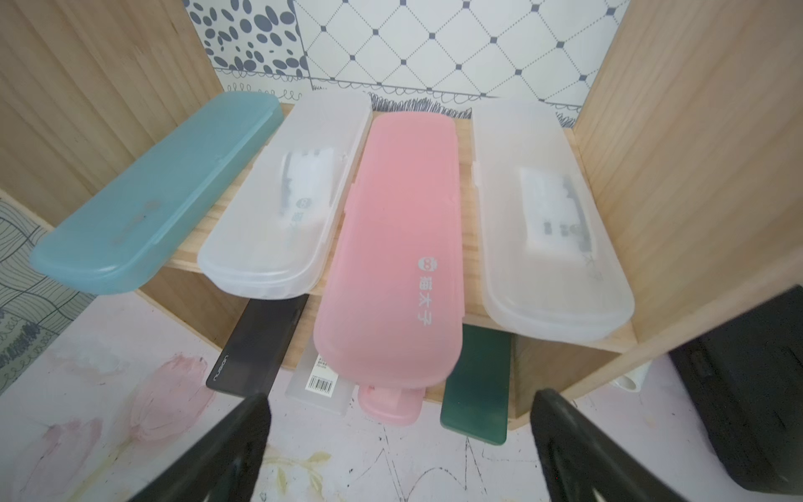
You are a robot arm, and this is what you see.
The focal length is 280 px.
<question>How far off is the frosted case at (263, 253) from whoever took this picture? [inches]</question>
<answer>6.6 in.</answer>
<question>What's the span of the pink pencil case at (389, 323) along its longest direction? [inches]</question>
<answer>12.0 in.</answer>
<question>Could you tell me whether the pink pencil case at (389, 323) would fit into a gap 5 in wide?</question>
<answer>Yep.</answer>
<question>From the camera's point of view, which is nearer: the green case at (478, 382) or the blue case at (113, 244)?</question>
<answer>The blue case.</answer>
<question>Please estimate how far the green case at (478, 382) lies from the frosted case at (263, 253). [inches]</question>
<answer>10.5 in.</answer>
